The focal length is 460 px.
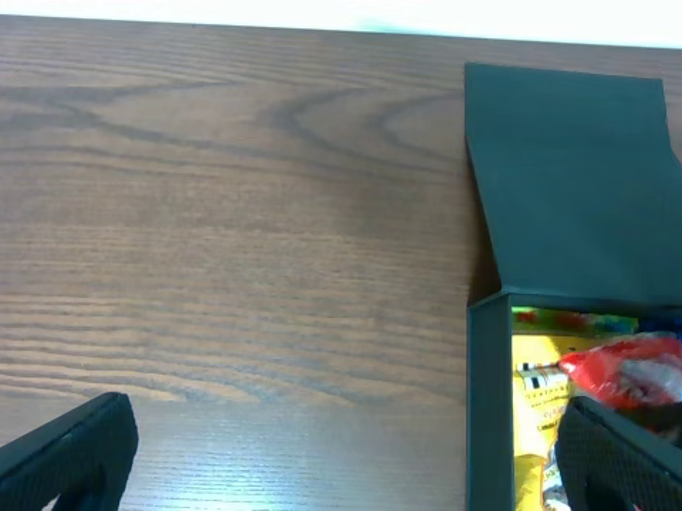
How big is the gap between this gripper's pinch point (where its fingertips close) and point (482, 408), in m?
0.285

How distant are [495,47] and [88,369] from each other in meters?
0.475

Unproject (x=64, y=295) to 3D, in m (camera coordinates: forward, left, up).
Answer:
(0.382, 0.230, -0.034)

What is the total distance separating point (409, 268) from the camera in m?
0.400

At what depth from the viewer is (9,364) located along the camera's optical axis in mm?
367

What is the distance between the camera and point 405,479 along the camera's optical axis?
35.9cm

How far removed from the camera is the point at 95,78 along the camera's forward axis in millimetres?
433

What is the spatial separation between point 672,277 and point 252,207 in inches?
13.15

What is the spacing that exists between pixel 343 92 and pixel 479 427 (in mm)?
317

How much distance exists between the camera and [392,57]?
452 mm

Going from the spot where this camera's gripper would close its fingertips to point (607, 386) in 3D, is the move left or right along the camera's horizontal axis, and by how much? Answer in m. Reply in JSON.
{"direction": "right", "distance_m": 0.182}

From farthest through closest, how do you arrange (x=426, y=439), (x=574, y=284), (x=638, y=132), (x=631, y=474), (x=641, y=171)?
(x=638, y=132) → (x=641, y=171) → (x=426, y=439) → (x=574, y=284) → (x=631, y=474)

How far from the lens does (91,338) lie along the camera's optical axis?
375 millimetres

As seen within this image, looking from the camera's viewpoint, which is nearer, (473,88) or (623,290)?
(623,290)

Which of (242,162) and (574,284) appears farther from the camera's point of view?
(242,162)

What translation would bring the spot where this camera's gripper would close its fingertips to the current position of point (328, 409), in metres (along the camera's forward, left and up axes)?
(0.274, 0.009, -0.090)

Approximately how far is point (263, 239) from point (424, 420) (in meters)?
0.202

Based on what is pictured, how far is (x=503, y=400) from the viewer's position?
31.2 cm

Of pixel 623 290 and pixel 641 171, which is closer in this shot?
pixel 623 290

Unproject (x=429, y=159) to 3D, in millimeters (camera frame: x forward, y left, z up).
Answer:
(426, -82, 89)

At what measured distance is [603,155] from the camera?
1.384 feet

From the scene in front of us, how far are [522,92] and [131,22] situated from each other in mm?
389

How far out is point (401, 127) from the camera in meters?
0.433

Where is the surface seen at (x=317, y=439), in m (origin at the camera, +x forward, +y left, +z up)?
(0.363, 0.019, -0.145)

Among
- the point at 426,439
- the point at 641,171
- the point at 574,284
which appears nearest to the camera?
the point at 574,284

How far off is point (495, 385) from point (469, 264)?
4.46 inches

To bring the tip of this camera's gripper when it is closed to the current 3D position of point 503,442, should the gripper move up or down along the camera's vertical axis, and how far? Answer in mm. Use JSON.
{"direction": "down", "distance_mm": 91}
